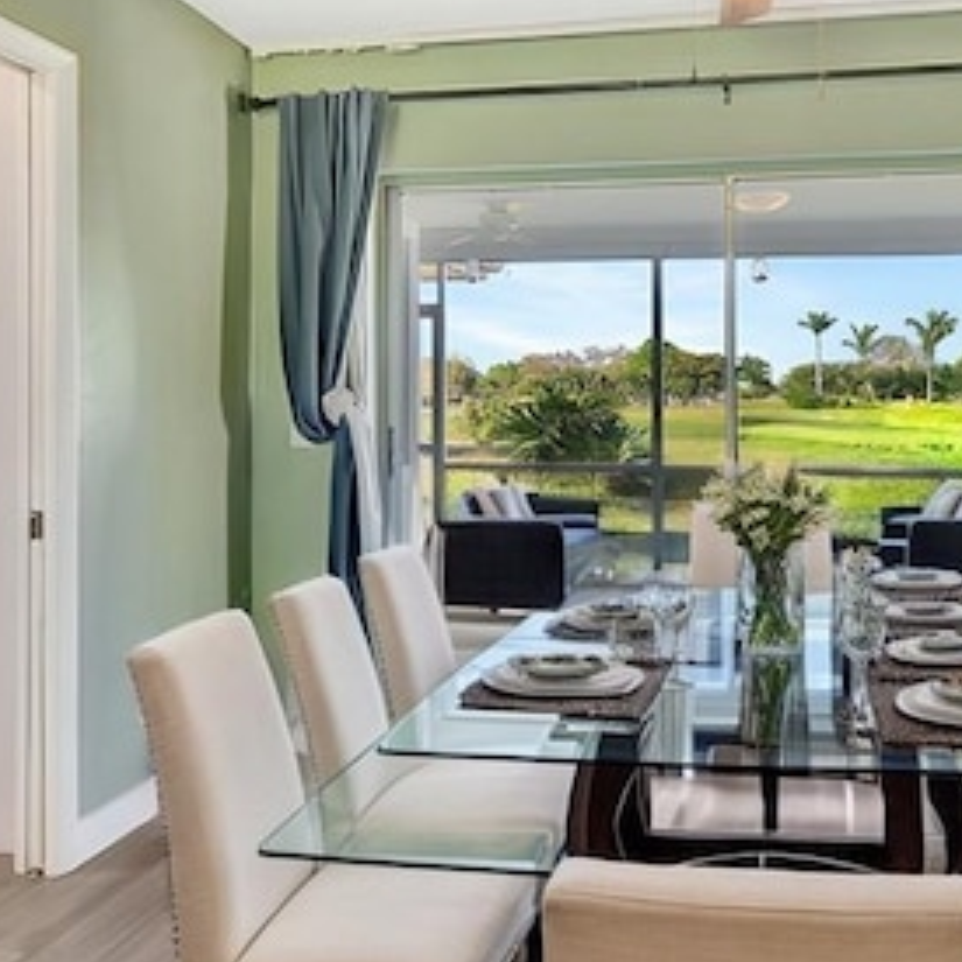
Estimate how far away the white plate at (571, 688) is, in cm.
234.0
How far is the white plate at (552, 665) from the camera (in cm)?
241.2
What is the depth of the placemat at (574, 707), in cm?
227.3
